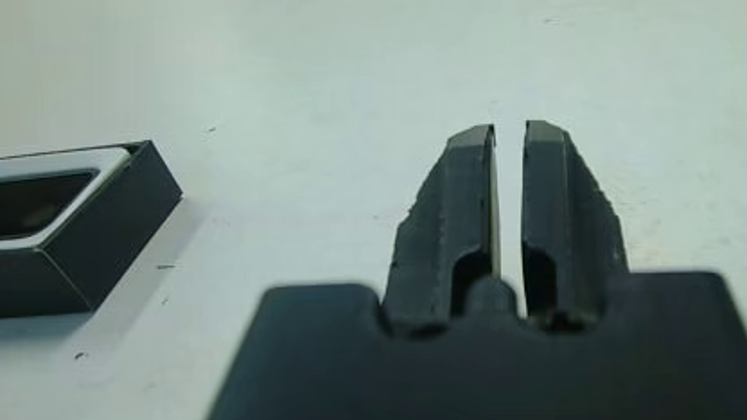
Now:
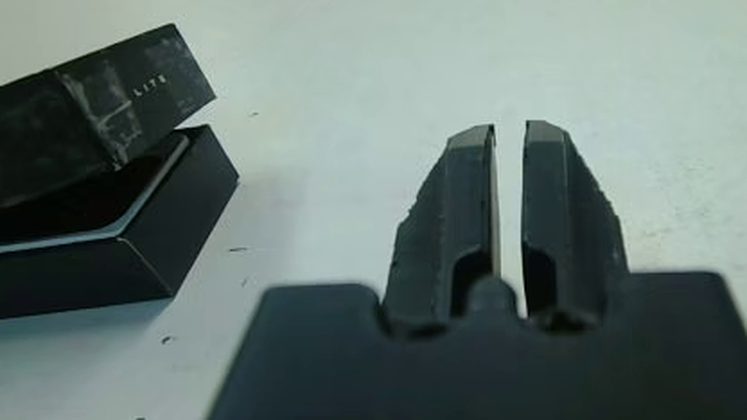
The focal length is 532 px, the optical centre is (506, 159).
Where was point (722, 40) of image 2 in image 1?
[679, 72]
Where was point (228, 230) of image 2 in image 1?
[161, 246]
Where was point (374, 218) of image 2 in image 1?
[304, 239]
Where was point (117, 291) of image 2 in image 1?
[39, 303]
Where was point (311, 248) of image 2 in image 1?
[236, 268]
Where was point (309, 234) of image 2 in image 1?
[238, 253]
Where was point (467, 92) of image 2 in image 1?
[422, 115]
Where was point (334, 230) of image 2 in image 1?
[263, 251]
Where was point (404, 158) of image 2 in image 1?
[347, 180]
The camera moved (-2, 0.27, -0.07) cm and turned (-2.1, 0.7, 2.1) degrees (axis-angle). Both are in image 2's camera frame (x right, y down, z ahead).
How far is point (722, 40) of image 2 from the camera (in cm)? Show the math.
In image 1: (679, 72)
Lens distortion: small
With the camera's turn undone = (679, 72) rotated by (2.1, -0.7, -2.1) degrees = (669, 46)
Disparity in x = 669 - 722 = -53 px
Pixels from centre = 669 - 506 = 163 px
Depth = (focal length · move right - pixels from centre · move ahead) / disparity = (532 · (-2) - 163 · (-0.07)) / (-53) = (-1064 - (-11.41)) / (-53) = -1052.59 / (-53) = 19.9 cm
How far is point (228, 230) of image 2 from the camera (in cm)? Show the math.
In image 1: (161, 246)
Lens distortion: small
With the camera's turn undone = (161, 246) rotated by (2.1, -0.7, -2.1) degrees = (157, 239)
Disparity in x = 157 - 228 = -71 px
Pixels from centre = 157 - 506 = -349 px
Depth = (focal length · move right - pixels from centre · move ahead) / disparity = (532 · (-2) - (-349) · (-0.07)) / (-71) = (-1064 - 24.43) / (-71) = -1088.43 / (-71) = 15.3 cm
